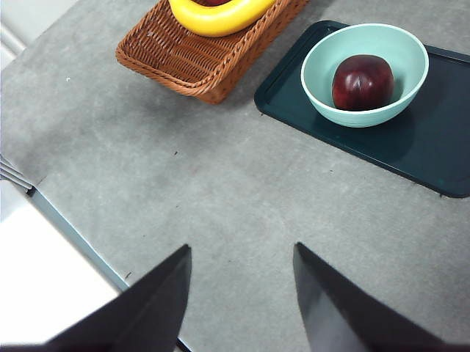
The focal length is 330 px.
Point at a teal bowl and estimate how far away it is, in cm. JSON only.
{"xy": [317, 57], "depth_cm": 37.1}
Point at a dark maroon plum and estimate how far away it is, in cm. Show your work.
Pixel: (363, 82)
Edges: (333, 82), (393, 82)
Apparent size = 393 - 333 = 60 px
Physical size ≈ 5.9 cm
Distance from the camera = focal length × physical size / apparent size = 330 × 5.9 / 60 = 32.5 cm
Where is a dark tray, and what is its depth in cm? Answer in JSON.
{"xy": [432, 138], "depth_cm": 33.6}
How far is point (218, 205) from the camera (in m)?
0.38
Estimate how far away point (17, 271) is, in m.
0.42
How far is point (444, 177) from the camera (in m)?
0.31
